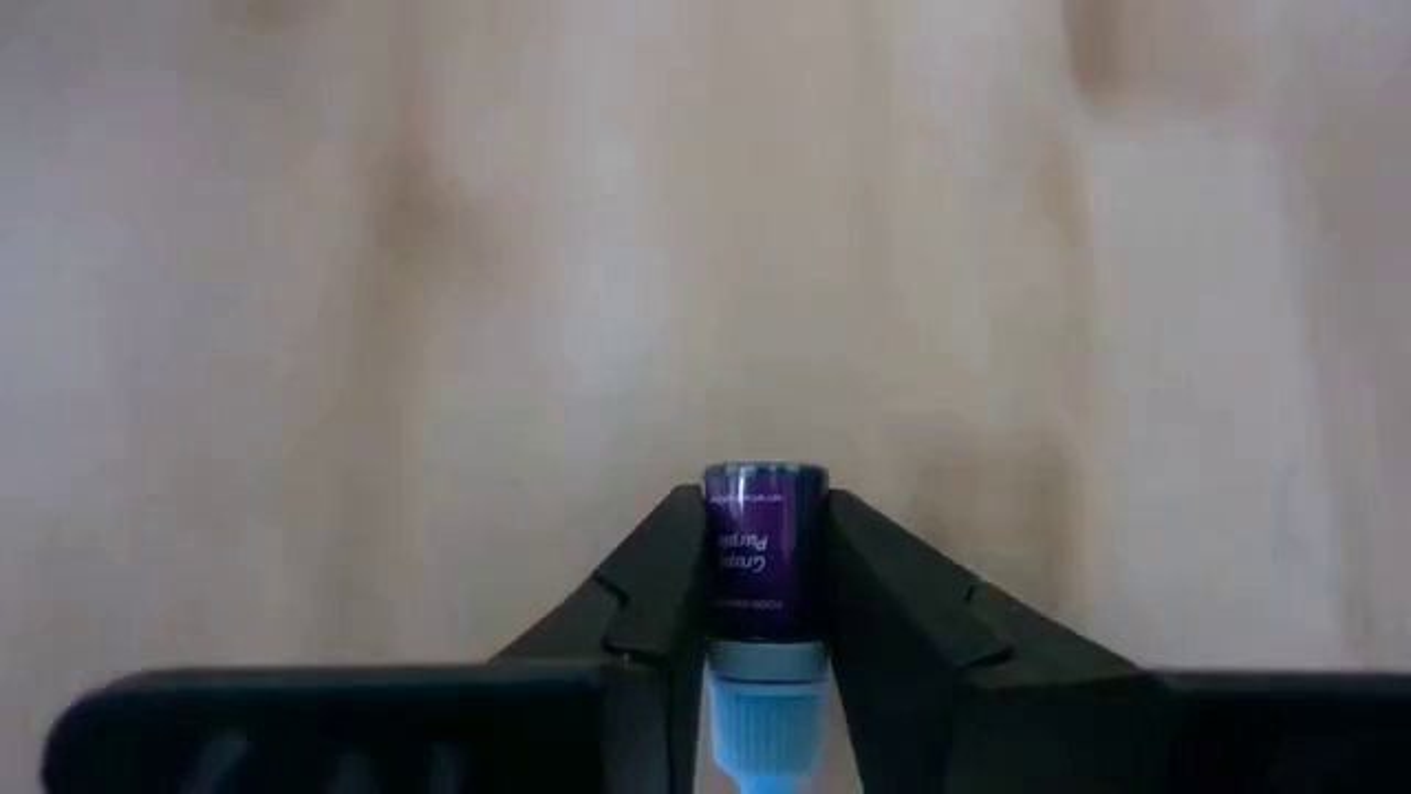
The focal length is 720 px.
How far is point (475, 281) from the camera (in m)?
0.12
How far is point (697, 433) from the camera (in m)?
0.12
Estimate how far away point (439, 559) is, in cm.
10.8
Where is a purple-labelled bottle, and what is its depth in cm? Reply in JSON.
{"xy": [761, 495], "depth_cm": 9.4}
